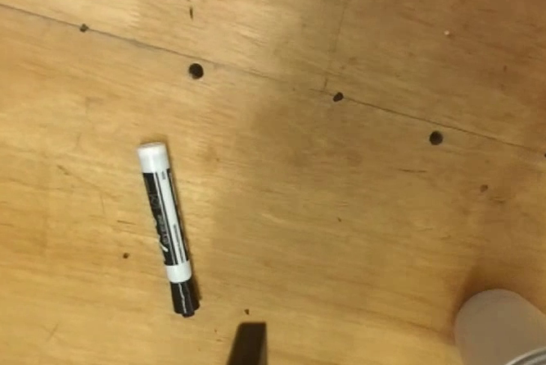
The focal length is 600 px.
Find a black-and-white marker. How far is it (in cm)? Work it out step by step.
Location: (169, 230)
Endpoints: (151, 142), (188, 316)
Apparent span = √((188 - 151)² + (316 - 142)²) = 178 px
Actual span ≈ 12.1 cm
Depth = focal length · actual span / apparent span = 600 · 12.1 / 178 = 40.8 cm
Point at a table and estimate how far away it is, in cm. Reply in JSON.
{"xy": [35, 210], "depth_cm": 40.0}
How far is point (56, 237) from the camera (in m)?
0.41
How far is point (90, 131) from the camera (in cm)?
38.3
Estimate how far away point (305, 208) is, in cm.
40.7
